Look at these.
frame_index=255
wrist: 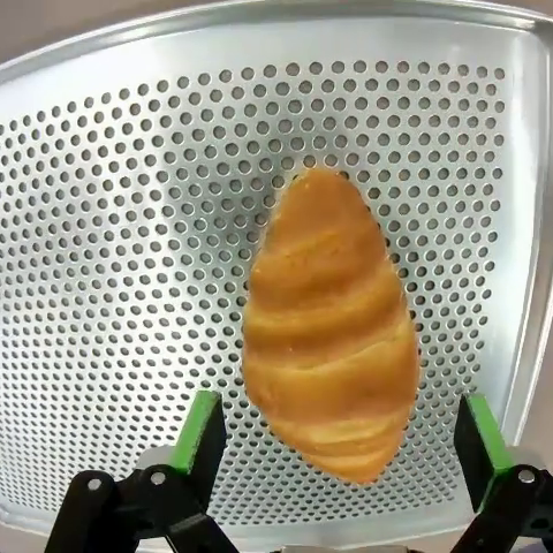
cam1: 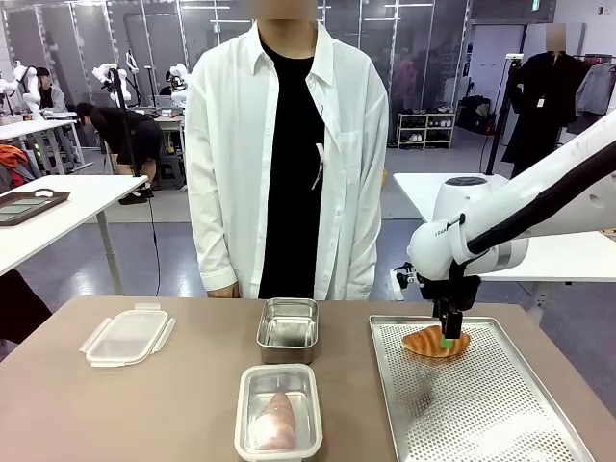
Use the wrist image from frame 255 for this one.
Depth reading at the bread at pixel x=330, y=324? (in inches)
The depth is 5.4 inches.
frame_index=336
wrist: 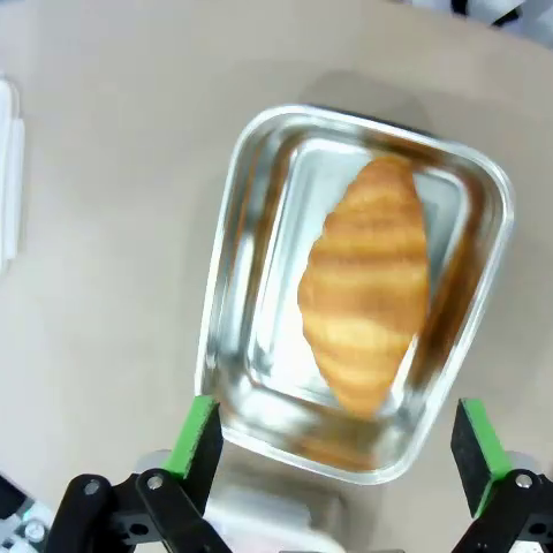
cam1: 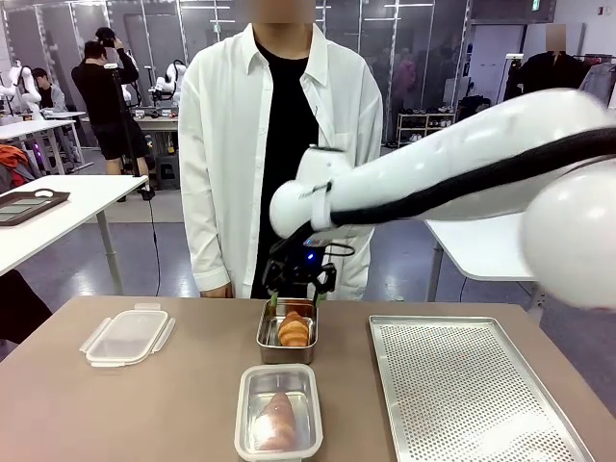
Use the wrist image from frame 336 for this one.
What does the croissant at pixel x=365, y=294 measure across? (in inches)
Maybe 2.6 inches.
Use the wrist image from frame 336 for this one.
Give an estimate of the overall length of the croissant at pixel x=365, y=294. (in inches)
Approximately 4.4 inches.
